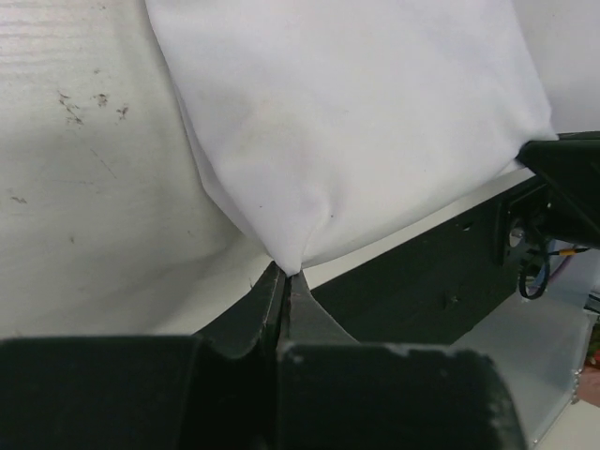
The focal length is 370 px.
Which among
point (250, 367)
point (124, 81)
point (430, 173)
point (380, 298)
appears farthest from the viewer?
point (380, 298)

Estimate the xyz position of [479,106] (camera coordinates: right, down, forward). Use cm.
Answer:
(10.7, -7.2, 21.5)

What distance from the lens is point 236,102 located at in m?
0.154

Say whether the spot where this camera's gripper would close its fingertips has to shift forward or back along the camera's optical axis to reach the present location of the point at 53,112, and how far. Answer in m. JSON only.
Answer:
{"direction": "back", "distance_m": 0.025}

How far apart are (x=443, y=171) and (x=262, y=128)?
107 millimetres

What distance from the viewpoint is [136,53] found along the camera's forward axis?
0.135 m

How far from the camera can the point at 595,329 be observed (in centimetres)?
77.2

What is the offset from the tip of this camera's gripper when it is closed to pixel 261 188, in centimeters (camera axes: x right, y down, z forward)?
(-1.0, -3.4, 0.3)

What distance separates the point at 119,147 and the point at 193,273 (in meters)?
0.064

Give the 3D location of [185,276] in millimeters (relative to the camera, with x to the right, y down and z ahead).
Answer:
(-52, 22, 169)

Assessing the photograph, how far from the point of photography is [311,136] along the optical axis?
0.165 metres

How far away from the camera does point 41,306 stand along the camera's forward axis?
5.37 inches

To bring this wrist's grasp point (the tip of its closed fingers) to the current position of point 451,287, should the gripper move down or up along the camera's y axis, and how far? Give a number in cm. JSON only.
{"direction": "down", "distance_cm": 3.4}

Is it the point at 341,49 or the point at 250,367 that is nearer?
the point at 250,367

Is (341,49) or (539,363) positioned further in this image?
(539,363)

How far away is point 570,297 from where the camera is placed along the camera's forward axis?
0.570 metres

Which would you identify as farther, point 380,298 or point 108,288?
point 380,298

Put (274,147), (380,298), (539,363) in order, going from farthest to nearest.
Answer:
(539,363) > (380,298) > (274,147)

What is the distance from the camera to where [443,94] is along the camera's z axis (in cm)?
20.4

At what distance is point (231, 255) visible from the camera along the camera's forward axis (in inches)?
7.14

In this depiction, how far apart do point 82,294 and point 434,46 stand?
8.39 inches

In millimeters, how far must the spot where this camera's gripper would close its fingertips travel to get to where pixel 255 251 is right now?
44

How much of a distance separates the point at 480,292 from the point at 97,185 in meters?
0.349

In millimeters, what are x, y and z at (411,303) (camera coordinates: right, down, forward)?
(89, 58, 289)

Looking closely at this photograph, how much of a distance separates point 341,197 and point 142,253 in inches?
3.53

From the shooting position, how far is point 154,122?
145 millimetres

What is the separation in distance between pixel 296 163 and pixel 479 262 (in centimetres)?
26.0
